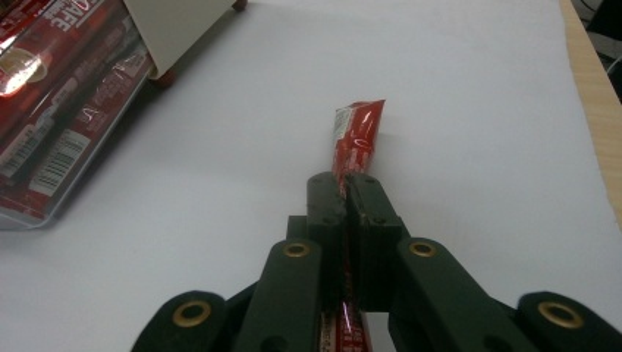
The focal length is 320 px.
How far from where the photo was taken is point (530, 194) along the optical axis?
0.15 meters

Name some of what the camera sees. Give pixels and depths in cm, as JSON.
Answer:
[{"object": "red sachet", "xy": [357, 138], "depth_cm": 13.5}, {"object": "white sheet", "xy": [454, 110], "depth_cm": 19.0}]

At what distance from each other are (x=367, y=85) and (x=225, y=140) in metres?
0.10

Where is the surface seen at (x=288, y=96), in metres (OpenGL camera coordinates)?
(-0.015, 0.052, -0.210)

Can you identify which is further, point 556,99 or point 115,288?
point 556,99

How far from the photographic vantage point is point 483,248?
135 millimetres

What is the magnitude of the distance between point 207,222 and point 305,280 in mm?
104

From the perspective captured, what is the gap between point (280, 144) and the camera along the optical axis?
182mm

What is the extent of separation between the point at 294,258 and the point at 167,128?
16.3 centimetres

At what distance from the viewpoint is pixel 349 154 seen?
0.424 feet

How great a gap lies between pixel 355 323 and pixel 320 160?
103 mm

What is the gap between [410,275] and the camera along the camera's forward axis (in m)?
0.06

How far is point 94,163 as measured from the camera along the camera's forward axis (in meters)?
0.18

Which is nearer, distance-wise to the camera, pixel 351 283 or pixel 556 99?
pixel 351 283

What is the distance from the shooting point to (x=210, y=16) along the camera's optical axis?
237 millimetres

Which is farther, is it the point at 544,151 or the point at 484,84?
the point at 484,84

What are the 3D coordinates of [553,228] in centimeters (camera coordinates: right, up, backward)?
(10.7, -2.3, -13.9)

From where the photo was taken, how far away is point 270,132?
0.620 ft
